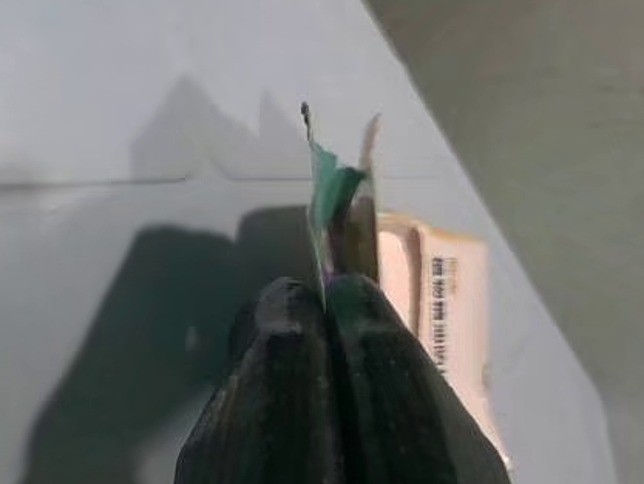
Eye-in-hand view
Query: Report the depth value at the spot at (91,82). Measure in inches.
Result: Around 4.8 in
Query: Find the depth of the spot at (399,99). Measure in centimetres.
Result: Around 29.6 cm
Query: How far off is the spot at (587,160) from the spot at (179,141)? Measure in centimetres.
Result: Around 83.8 cm
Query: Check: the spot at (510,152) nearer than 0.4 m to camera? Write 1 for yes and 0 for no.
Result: 0
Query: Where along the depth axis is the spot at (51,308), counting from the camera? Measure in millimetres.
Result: Around 98 mm
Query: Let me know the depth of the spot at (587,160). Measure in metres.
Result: Around 0.882 m
